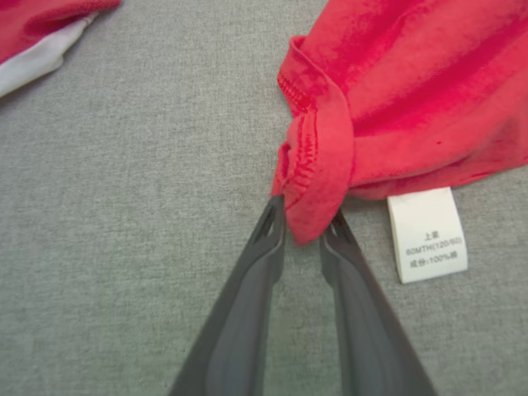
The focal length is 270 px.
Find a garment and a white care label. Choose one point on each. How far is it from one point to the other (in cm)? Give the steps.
Garment: pixel (443, 91), depth ≈ 11.3 cm
White care label: pixel (428, 234), depth ≈ 9.8 cm
Difference in the image plane ≈ 6.0 cm
Depth difference = 11.3 - 9.8 = 1.5 cm
Straight-line distance = √(difference in the image plane² + depth difference²) = √(6.0² + 1.5²) = 6.2 cm
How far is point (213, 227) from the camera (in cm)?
10.6
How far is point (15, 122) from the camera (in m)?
0.13
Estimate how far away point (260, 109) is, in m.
0.13
